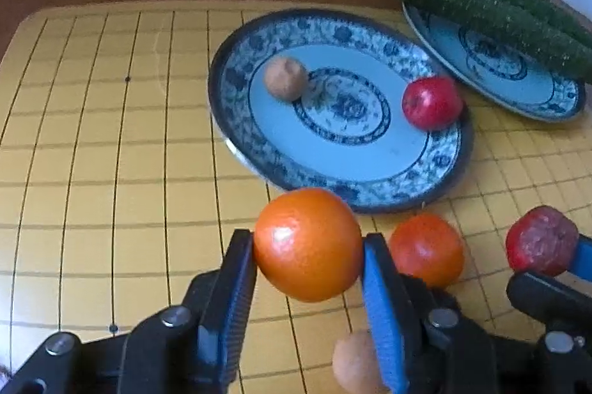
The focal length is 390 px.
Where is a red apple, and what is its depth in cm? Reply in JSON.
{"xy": [433, 105], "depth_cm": 19.3}
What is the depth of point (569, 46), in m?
0.246
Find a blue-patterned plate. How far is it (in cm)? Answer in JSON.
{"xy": [347, 139], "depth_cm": 19.9}
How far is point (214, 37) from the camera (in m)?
0.233
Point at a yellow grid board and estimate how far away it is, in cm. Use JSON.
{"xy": [102, 188], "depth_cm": 15.8}
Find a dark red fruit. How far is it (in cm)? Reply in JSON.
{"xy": [543, 237], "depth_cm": 12.3}
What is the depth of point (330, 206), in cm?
11.0
